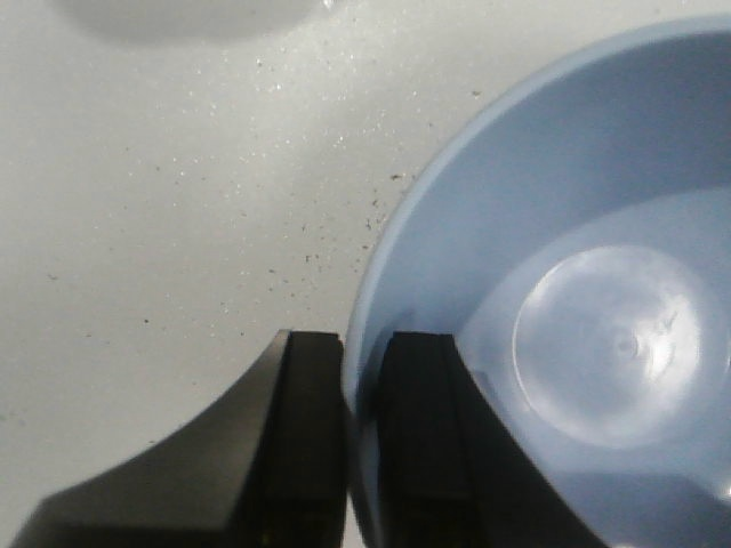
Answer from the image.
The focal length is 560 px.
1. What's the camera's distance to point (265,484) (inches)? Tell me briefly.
I'd estimate 2.9 inches.
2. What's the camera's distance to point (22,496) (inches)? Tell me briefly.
I'd estimate 7.1 inches.
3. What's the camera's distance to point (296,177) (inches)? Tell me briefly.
I'd estimate 6.4 inches.
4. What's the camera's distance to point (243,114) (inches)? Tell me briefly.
I'd estimate 6.4 inches.
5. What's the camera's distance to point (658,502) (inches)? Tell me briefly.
I'd estimate 5.7 inches.
